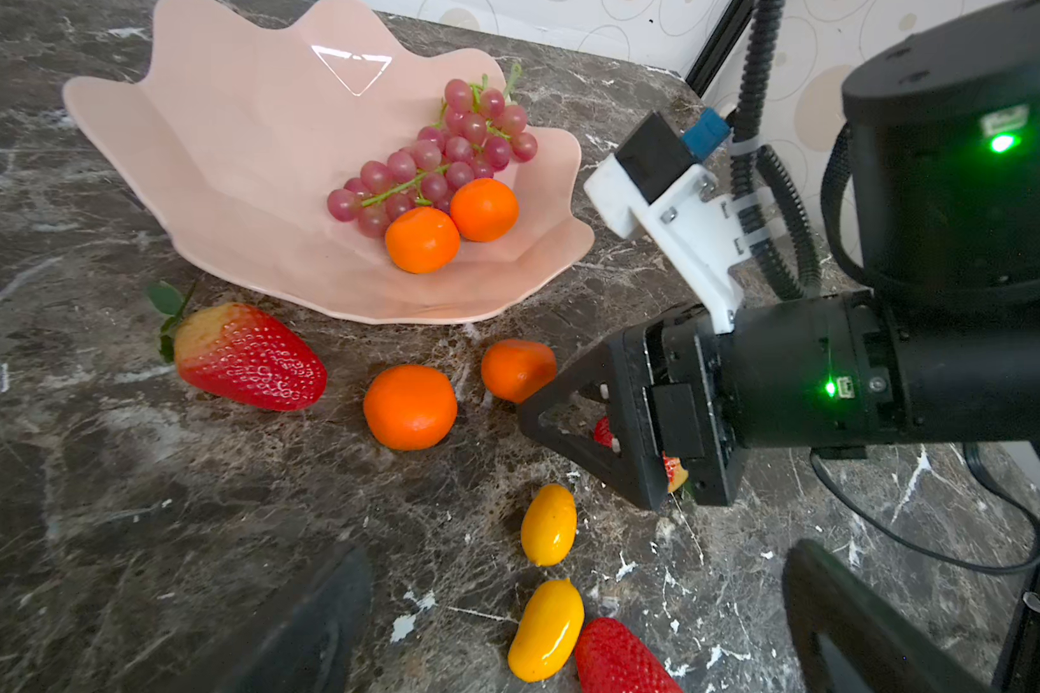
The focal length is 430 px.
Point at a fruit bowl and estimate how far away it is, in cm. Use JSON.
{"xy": [257, 115], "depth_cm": 26.3}
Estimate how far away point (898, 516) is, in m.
0.345
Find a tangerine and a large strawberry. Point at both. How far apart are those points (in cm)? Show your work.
Tangerine: pixel (410, 407), depth: about 19.8 cm
Large strawberry: pixel (236, 354), depth: about 18.4 cm
Offset across the image: about 7.3 cm
Depth offset = 19.8 - 18.4 = 1.4 cm
Distance = sqrt(offset across the image^2 + depth offset^2) = sqrt(7.3^2 + 1.4^2) = 7.4 cm
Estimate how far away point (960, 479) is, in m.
0.407
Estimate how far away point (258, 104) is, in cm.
26.4
